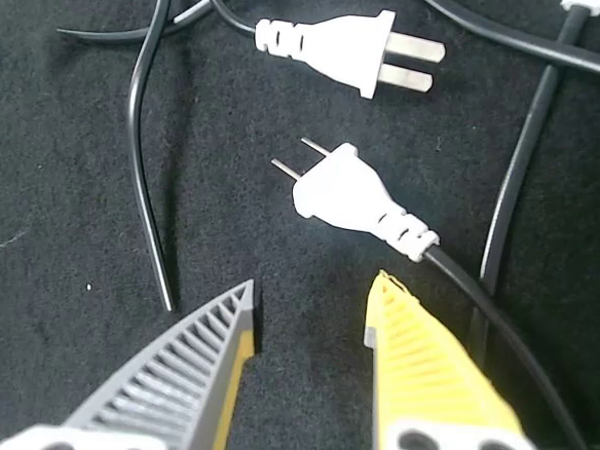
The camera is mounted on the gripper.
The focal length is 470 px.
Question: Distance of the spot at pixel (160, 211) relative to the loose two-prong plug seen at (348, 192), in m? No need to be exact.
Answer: roughly 0.07 m

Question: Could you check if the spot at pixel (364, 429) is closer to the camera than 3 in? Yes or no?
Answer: no

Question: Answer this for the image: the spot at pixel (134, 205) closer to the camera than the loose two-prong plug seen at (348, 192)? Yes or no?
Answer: no

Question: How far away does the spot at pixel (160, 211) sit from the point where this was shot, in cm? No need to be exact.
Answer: 17 cm from the camera.

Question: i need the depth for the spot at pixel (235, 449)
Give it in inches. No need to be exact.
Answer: It's about 6 in away.

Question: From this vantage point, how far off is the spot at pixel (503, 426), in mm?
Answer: Approximately 79 mm.

